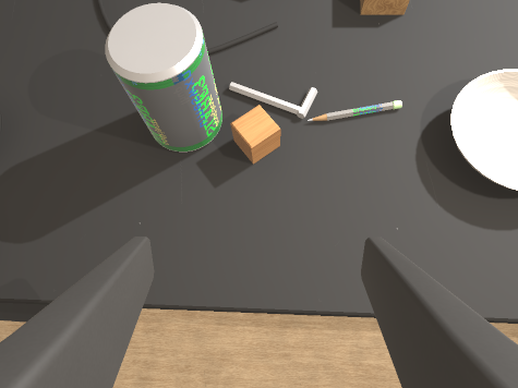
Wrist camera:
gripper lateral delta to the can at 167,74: 2.5in to the left
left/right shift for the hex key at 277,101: 0.8in to the right
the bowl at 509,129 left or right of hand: right
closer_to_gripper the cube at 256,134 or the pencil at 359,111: the cube
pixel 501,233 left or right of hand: right
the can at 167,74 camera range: 10.1in
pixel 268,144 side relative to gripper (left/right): right
